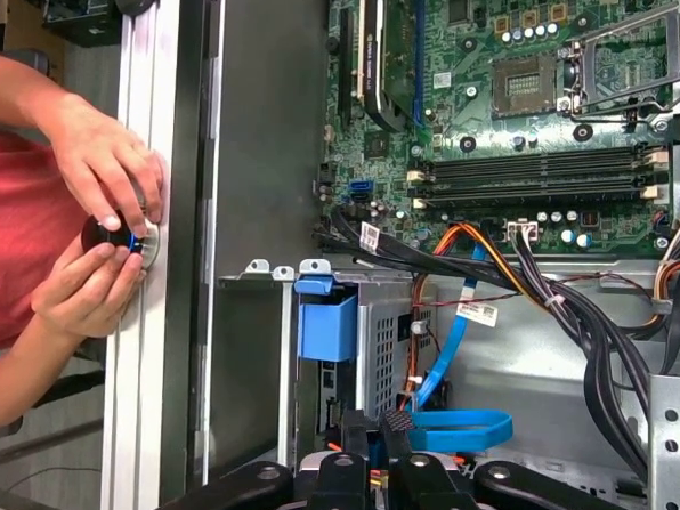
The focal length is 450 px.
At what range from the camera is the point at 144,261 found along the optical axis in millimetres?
494

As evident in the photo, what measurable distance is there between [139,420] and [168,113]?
34.0 centimetres

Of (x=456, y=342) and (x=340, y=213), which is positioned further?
(x=340, y=213)

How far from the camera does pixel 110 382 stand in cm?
51.7

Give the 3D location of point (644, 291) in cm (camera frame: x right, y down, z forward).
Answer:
(19.0, 2.3, 27.8)

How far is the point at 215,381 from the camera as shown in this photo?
238 mm

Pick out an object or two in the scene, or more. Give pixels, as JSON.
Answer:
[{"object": "blue cable", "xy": [468, 430]}]

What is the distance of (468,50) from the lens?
0.332 m

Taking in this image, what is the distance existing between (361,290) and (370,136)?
0.182 m

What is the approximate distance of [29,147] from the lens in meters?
0.713

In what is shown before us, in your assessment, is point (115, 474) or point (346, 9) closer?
point (346, 9)

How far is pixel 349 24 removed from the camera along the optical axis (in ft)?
1.216

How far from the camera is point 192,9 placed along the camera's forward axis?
0.797 ft

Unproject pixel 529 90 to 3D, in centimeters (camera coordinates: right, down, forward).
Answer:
(13.2, -11.4, 31.0)

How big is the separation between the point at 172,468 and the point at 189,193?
0.142 m

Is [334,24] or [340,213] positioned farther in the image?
[334,24]

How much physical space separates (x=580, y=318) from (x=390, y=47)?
0.202 metres

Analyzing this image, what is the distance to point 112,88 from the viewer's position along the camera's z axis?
70.47 inches
